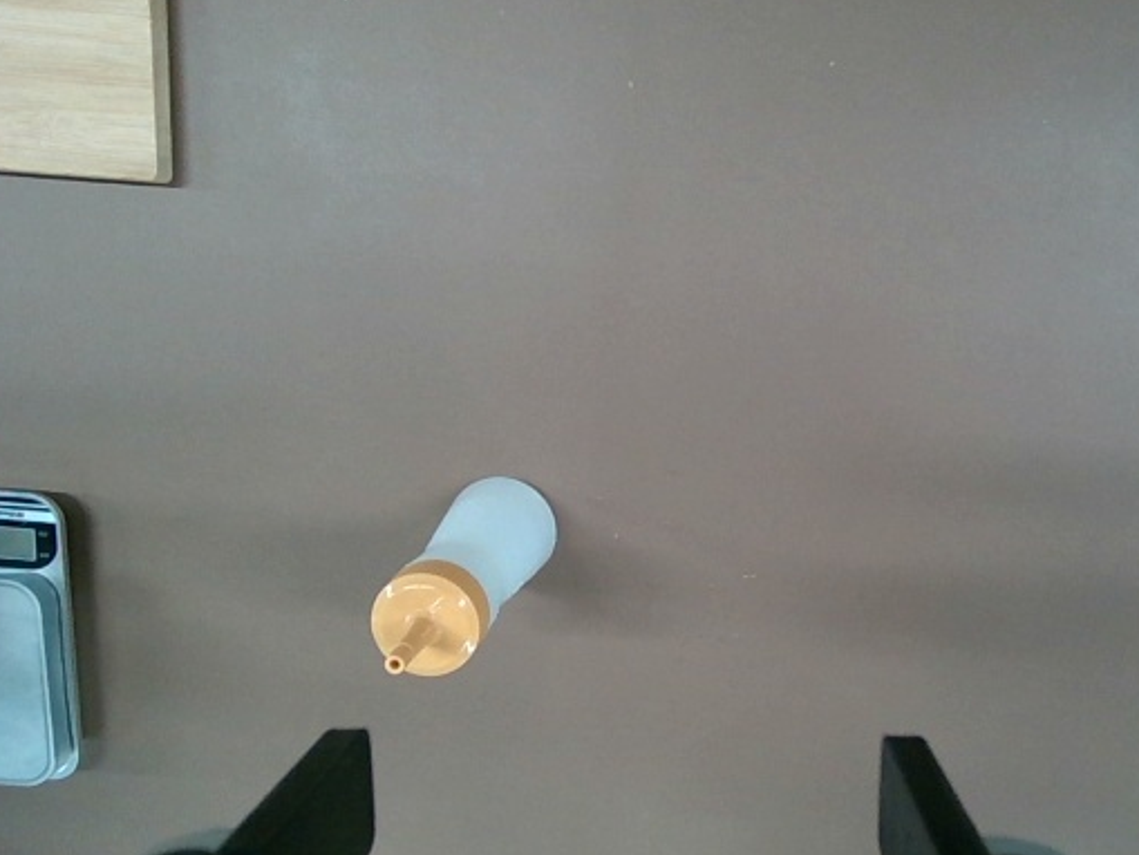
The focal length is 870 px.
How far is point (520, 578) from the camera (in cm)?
49.3
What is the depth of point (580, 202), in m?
0.524
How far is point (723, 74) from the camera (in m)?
0.507
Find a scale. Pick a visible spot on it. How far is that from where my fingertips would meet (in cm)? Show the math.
Where the fingertips would meet: at (633, 753), depth ≈ 16.4 cm
Scale: at (14, 639), depth ≈ 55.4 cm
Forward = object depth - fingertip depth = 55.4 - 16.4 = 39.0 cm
Right of the fingertips ≈ -42.6 cm
Down from the fingertips ≈ 7.0 cm
Distance = √(forward² + right² + down²) = √(39.0² + (-42.6)² + 7.0²) = 58.2 cm
